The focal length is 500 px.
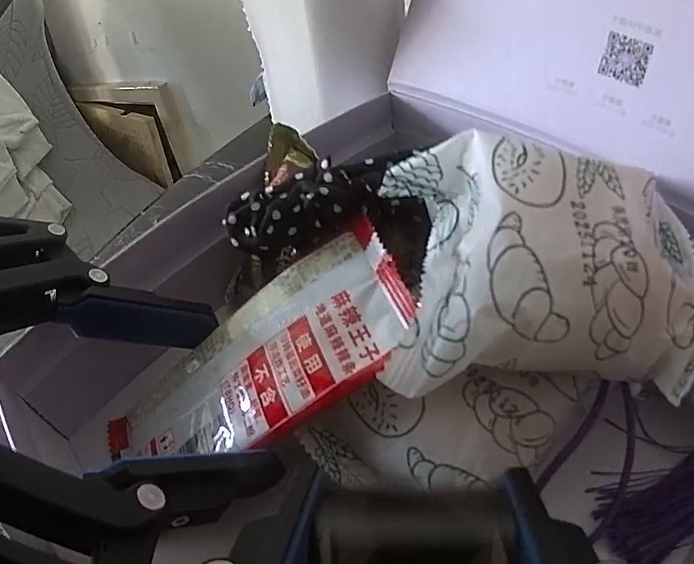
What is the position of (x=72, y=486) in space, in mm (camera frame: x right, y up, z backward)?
(-63, -42, -92)

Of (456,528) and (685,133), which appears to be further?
(685,133)

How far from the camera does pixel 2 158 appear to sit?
0.654 metres

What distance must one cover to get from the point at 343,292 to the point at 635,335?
0.085m

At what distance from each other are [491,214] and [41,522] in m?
0.127

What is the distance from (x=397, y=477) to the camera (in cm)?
13.1

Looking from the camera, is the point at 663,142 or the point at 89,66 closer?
the point at 663,142

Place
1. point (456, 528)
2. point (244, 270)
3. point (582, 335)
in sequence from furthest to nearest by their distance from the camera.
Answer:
point (244, 270), point (582, 335), point (456, 528)

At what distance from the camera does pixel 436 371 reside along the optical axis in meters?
0.112

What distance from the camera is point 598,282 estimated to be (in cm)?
10.3

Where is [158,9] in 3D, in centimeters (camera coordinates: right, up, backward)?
(-29.8, 42.5, -64.7)

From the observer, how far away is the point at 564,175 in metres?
0.119

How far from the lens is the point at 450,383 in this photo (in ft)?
0.434

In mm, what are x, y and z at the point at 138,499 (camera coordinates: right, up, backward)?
(-50, -48, -101)

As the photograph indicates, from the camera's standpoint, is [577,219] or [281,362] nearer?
[577,219]

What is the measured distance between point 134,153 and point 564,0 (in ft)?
2.926

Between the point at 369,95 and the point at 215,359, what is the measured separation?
164 mm

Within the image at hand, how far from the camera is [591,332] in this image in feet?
0.352

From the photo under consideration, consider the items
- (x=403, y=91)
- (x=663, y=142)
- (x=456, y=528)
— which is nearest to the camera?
(x=456, y=528)

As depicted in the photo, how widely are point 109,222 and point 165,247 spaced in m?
0.675

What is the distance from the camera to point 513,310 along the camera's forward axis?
0.106 meters

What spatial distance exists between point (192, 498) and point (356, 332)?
0.214ft

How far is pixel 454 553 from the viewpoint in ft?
0.261
